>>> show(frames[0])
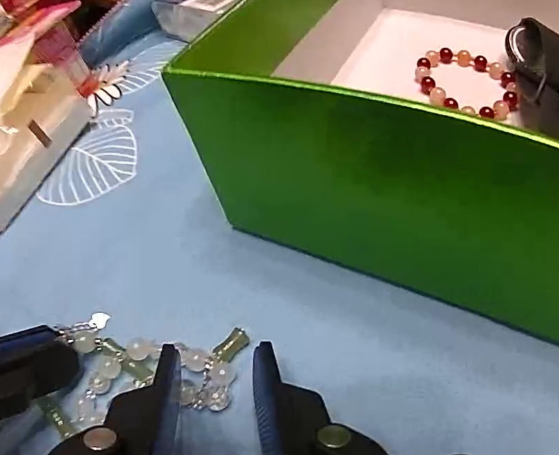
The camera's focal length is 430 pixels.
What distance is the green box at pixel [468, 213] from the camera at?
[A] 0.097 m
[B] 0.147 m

A

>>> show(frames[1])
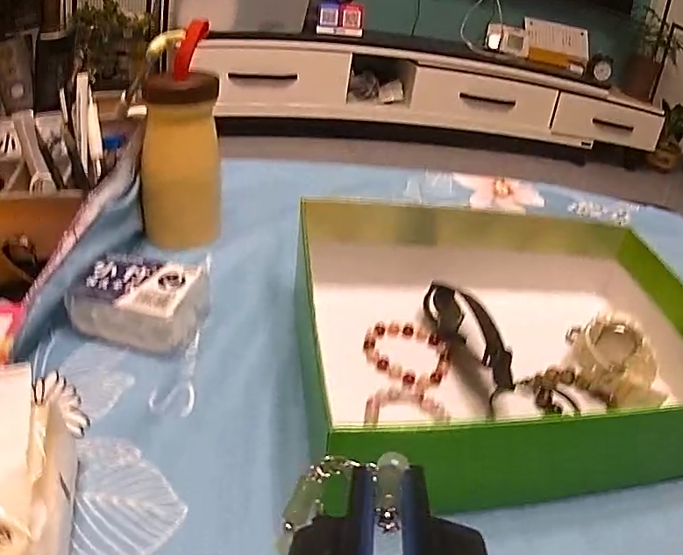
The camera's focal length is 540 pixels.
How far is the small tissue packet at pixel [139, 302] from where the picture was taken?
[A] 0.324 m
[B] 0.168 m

A

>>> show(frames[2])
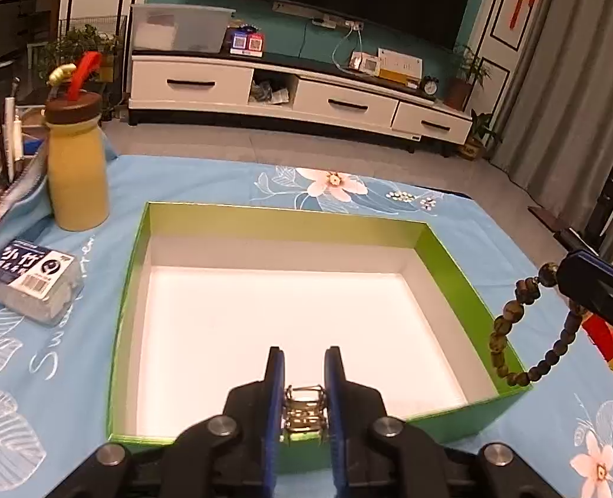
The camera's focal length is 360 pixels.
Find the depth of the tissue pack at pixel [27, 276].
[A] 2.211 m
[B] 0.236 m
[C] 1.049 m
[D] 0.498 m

B

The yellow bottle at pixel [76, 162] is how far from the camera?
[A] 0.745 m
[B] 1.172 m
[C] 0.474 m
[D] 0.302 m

D

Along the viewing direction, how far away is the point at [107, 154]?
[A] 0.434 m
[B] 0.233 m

A

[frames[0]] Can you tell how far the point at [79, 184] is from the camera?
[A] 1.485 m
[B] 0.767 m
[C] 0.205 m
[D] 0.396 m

C

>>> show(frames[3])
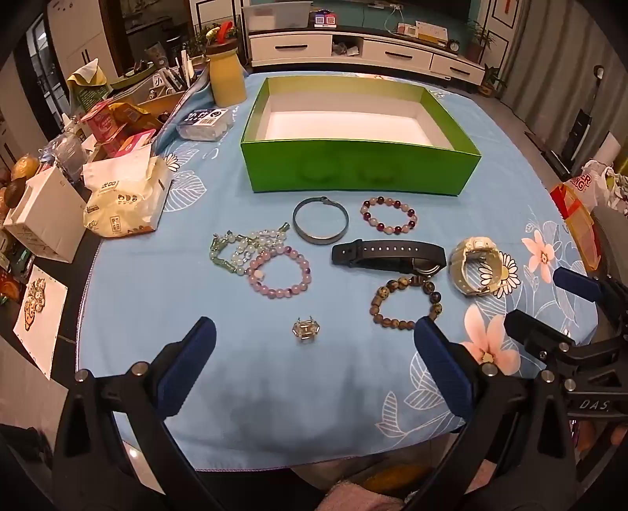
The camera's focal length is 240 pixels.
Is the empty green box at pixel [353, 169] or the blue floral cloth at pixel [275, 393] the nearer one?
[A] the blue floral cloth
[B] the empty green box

A

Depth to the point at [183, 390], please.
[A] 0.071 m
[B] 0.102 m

A

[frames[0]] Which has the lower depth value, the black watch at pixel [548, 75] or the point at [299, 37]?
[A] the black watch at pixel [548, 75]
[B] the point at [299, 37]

A

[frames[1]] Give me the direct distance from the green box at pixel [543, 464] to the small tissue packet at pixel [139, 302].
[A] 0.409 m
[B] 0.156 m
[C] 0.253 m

C

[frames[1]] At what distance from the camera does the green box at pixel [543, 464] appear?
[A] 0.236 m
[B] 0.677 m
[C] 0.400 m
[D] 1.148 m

A

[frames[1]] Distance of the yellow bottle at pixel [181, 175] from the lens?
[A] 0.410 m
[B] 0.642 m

A

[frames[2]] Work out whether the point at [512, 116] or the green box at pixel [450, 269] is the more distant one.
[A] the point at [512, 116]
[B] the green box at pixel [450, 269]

A

